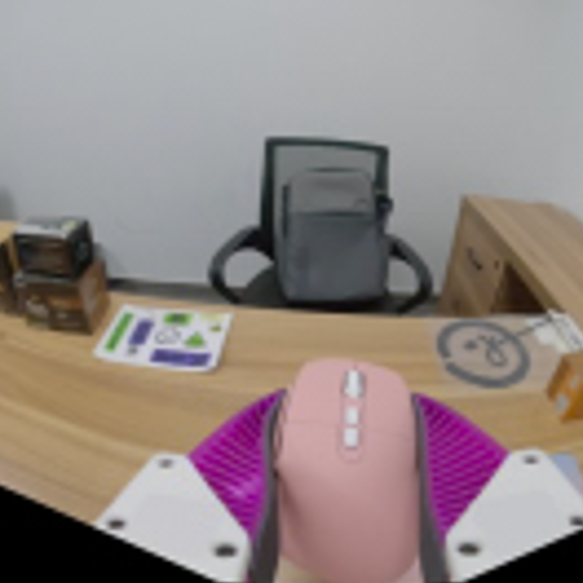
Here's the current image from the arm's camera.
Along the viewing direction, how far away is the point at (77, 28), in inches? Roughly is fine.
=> Approximately 52 inches.
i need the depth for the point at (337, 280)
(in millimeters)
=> 1120 millimeters.
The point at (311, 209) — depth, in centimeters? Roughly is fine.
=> That's 114 centimeters.
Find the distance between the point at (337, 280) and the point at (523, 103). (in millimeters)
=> The distance is about 1254 millimeters.
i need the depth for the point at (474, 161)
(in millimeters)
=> Around 1550 millimeters.
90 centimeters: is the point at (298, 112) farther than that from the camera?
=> yes
